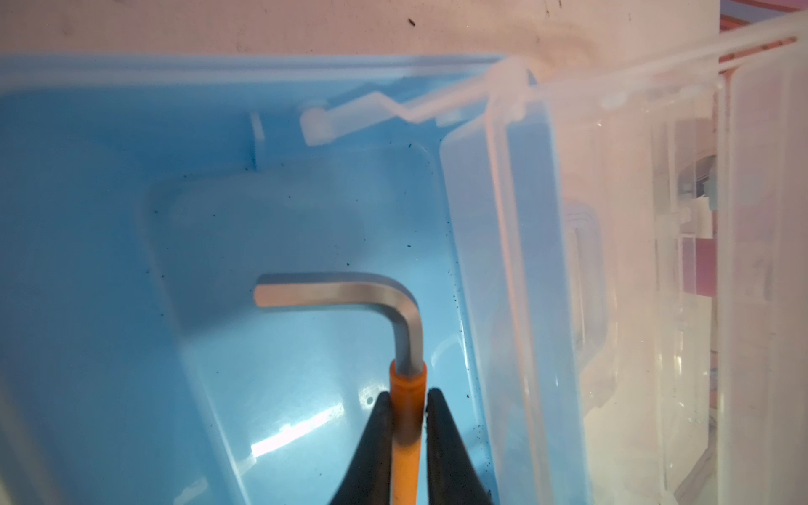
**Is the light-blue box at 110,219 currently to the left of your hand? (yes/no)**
yes

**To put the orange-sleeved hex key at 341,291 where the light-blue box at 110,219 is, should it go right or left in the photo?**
left

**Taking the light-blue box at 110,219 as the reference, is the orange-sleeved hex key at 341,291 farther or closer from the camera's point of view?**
closer

